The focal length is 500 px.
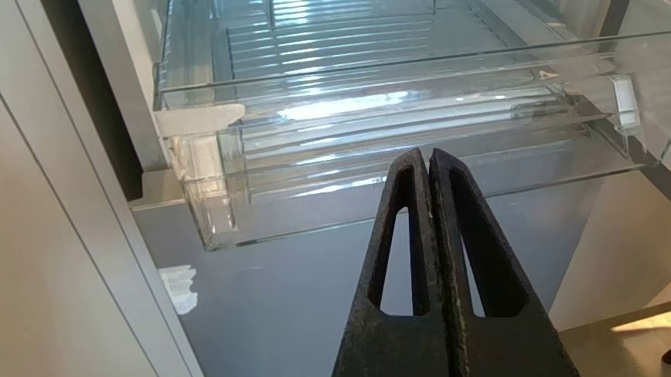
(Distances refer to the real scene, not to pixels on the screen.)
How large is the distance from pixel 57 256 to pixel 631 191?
865mm

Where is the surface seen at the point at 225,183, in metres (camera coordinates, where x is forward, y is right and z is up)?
(0.376, -0.080, 0.004)

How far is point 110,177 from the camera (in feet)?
1.954

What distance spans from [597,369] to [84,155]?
47.07 inches

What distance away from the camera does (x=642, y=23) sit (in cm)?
45.8

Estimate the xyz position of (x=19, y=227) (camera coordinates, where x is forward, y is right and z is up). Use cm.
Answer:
(61.7, -36.6, -4.5)

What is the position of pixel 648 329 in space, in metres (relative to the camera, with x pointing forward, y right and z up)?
(1.240, 0.827, -0.375)

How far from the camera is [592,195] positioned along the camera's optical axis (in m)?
0.674

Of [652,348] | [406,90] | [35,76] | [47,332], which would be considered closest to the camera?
[406,90]

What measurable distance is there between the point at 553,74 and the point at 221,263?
41.8 cm

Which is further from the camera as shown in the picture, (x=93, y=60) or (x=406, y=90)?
(x=93, y=60)

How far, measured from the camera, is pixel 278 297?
670 millimetres

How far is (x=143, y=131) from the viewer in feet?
1.774

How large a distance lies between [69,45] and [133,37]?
0.065 meters

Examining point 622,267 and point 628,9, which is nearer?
point 628,9

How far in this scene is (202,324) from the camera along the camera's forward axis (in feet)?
2.213

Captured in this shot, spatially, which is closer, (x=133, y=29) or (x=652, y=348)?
(x=133, y=29)

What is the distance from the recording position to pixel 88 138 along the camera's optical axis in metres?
0.558

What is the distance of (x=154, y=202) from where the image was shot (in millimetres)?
528

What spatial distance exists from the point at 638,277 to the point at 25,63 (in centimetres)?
114.5

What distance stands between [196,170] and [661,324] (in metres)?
1.370

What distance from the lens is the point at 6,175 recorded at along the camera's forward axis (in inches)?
22.33

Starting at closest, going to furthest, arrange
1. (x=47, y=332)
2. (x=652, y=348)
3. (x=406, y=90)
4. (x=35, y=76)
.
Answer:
(x=406, y=90), (x=35, y=76), (x=47, y=332), (x=652, y=348)
